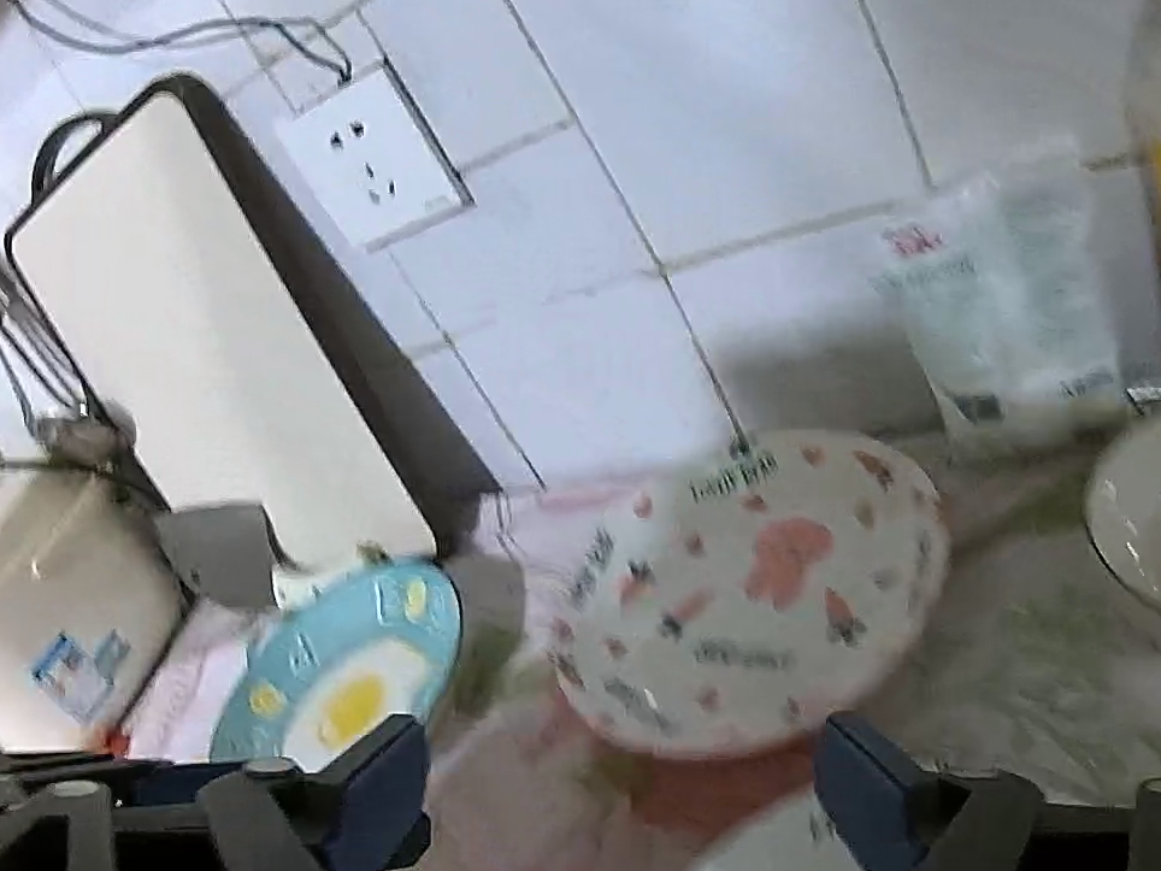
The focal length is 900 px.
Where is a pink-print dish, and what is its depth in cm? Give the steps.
Location: (754, 598)
Edge pixels: (558, 683), (942, 511)
Span in the image = sqrt((942 - 558)^2 + (683 - 511)^2) = 421 px
Physical span: about 19.8 cm
Distance = focal length * physical span / span in the image = 900 * 19.8 / 421 = 42.3 cm
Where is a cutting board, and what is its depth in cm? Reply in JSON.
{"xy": [211, 318], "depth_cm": 53.4}
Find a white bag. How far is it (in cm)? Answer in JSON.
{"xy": [1018, 310], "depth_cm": 37.4}
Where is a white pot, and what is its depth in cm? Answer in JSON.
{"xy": [21, 611], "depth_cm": 58.8}
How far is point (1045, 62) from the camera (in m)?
0.320
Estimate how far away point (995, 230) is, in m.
0.362
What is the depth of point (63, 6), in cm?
41.0
